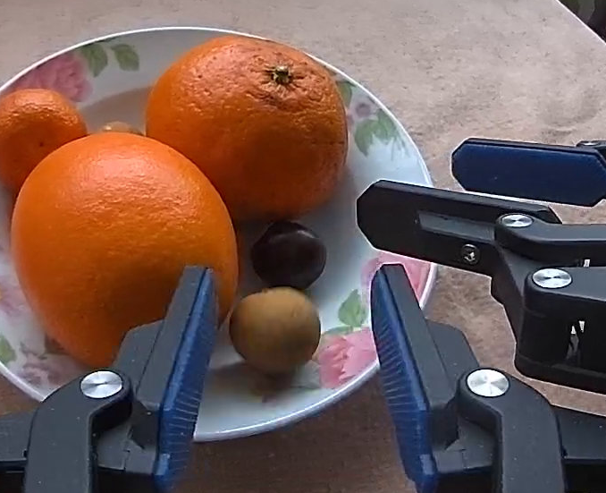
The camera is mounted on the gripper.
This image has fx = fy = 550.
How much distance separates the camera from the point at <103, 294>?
about 12.7 centimeters
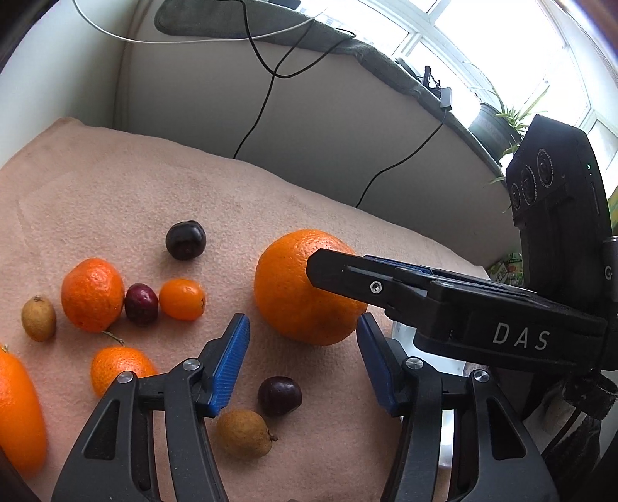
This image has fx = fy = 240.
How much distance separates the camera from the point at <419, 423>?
about 4.6 centimeters
